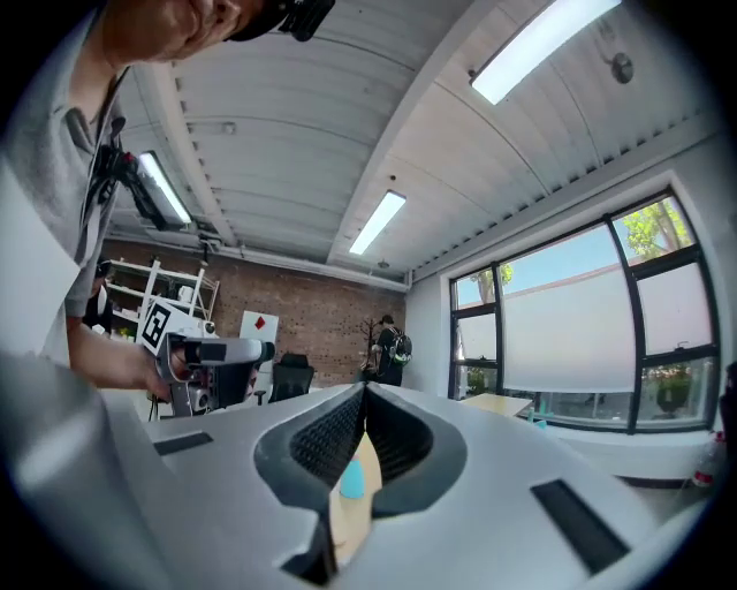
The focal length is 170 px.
The z-distance from the camera to point (499, 195) is 147 cm.
The z-distance from the camera to point (476, 227) is 207 cm.
The z-distance from the camera to point (314, 236) is 273 cm.
The z-distance from the camera to point (276, 266) is 307 cm.
The z-distance from the camera to point (236, 316) is 268 cm.
The z-distance from the camera to point (276, 320) is 240 cm.
